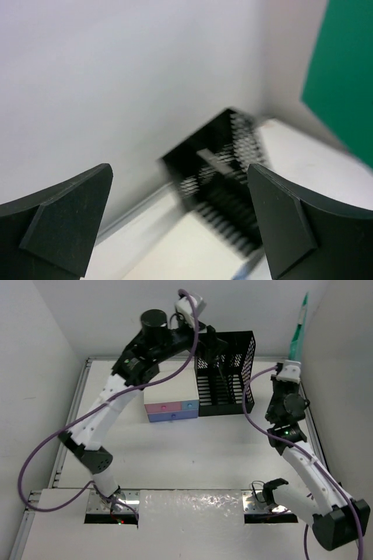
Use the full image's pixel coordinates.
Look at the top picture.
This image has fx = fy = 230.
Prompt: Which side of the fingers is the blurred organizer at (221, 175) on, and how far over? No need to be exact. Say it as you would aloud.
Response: Right eight centimetres.

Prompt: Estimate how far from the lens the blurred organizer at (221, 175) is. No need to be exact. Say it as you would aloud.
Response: Forty-nine centimetres.

